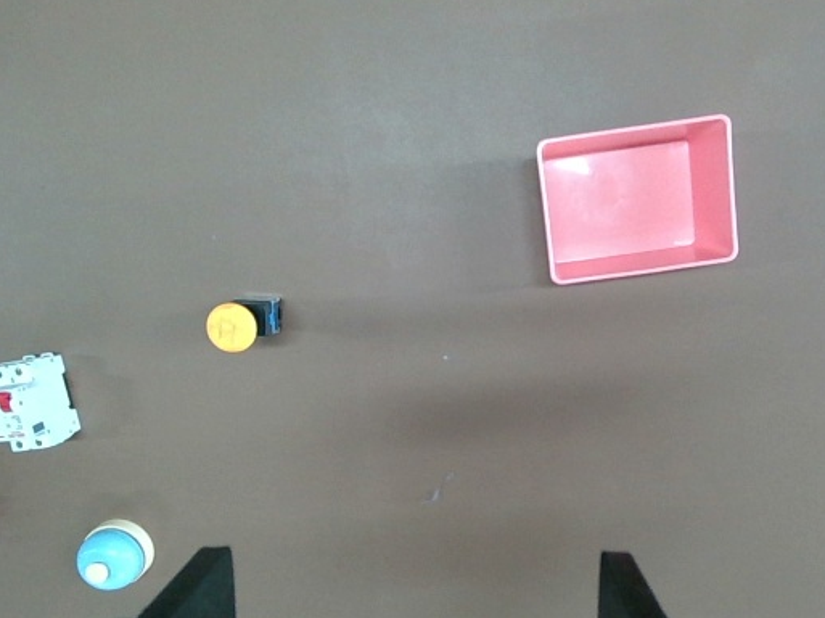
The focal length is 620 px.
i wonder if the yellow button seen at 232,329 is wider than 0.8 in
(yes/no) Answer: Yes
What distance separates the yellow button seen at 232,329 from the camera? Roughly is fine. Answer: 19 in
